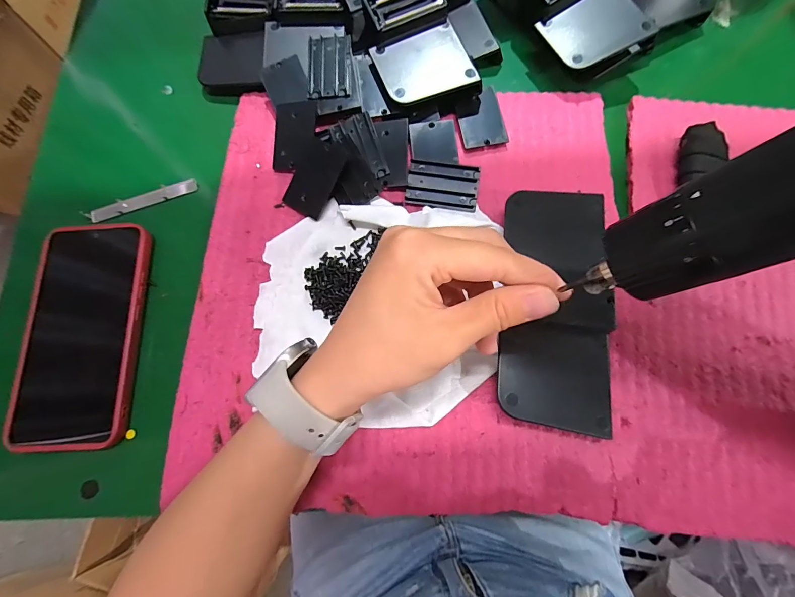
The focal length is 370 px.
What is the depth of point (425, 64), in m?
0.29
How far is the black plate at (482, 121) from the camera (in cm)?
30.5
